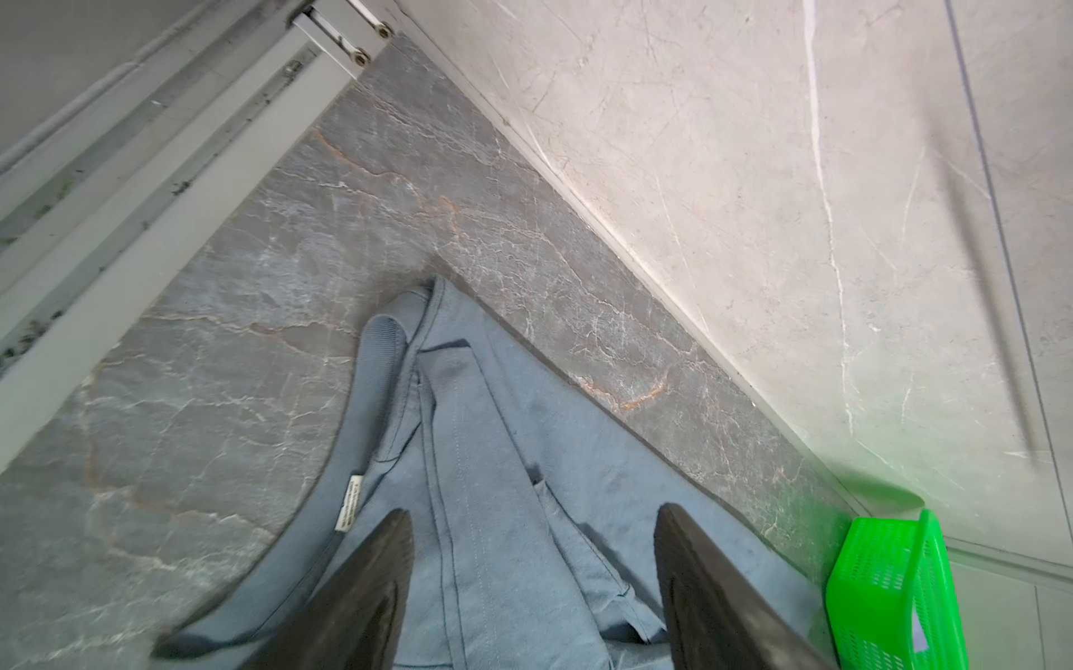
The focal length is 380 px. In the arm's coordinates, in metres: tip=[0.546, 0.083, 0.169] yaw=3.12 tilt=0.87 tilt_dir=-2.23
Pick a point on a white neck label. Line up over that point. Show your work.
White neck label: at (350, 503)
Where the gripper would land: (379, 461)
Error right in the image ~ -0.014 m
Error up in the image ~ -0.019 m
Image right, in the arm's axes = (cos(yaw), sin(yaw)) = (cos(3.12), sin(3.12)) = (-1.000, 0.022)
Image up, in the arm's axes = (-sin(yaw), cos(yaw)) = (-0.022, -1.000)
Move = error right * image right + error up * image up = -0.014 * (-1.000, 0.022) + (-0.019) * (-0.022, -1.000) = (0.014, 0.019) m
Target = tip + move = (0.546, 0.083) + (0.014, 0.019) = (0.560, 0.102) m
Length of the move = sqrt(0.014**2 + 0.019**2) = 0.024 m
Lined up already (within 0.02 m)? 0.024 >= 0.02, so no
